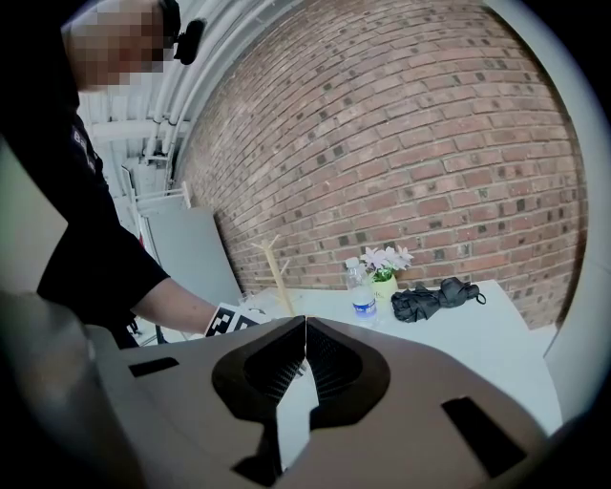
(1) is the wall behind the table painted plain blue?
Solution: No, the wall behind the table is reddish-brown brick.
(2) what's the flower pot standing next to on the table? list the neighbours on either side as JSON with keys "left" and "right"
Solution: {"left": "plastic water bottle", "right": "folded black umbrella"}
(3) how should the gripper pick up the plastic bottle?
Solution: Grip it gently around the body and keep it upright, since thin plastic can crush if squeezed hard.
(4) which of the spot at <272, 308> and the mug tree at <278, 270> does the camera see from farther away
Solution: spot at <272, 308>
